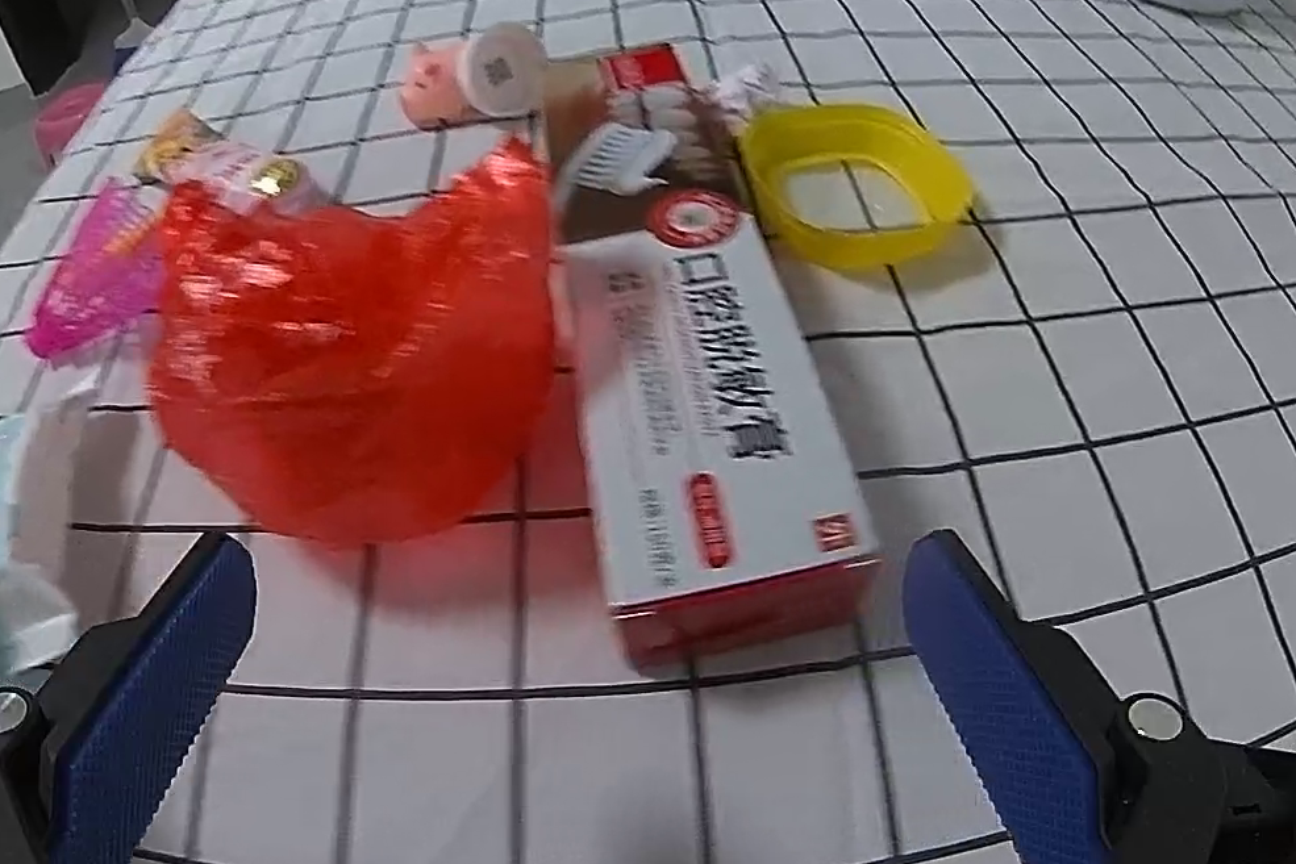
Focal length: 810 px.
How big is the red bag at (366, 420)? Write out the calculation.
Physical size ~ 8.1 cm
Edge pixels: (337, 205), (384, 544)
Apparent size = sqrt((384 - 337)**2 + (544 - 205)**2) = 342 px
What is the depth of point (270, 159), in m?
0.294
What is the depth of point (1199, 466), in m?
0.175
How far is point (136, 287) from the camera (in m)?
0.251
